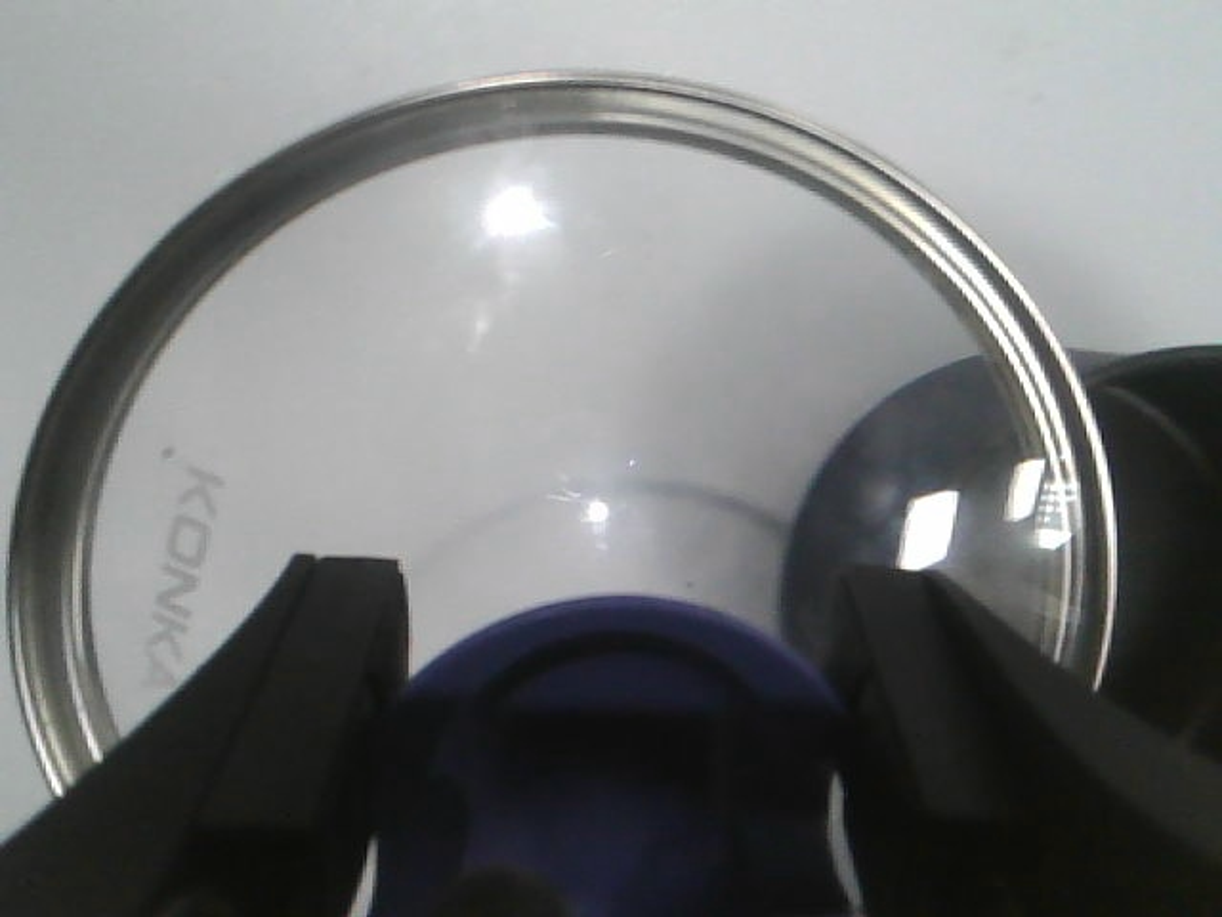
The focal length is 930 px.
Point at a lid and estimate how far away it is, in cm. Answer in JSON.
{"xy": [541, 339], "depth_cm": 28.5}
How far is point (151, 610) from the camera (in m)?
0.27
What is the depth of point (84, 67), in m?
0.26
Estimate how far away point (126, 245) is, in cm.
26.9
